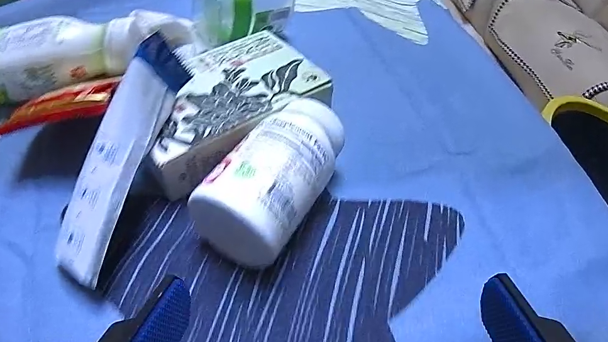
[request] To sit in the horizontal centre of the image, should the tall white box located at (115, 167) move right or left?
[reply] right
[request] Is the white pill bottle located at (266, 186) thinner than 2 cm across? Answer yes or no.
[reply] No.
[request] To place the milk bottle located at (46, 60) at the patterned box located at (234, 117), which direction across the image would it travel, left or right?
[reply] right
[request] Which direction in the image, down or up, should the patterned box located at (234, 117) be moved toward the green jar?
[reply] up
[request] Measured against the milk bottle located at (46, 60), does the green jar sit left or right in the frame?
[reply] right
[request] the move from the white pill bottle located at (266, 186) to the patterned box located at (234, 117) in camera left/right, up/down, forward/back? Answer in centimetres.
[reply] left: 2.3, then up: 3.6, then forward: 3.7
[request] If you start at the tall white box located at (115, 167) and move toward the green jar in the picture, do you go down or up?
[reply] up
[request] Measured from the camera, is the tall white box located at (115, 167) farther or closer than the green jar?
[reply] closer
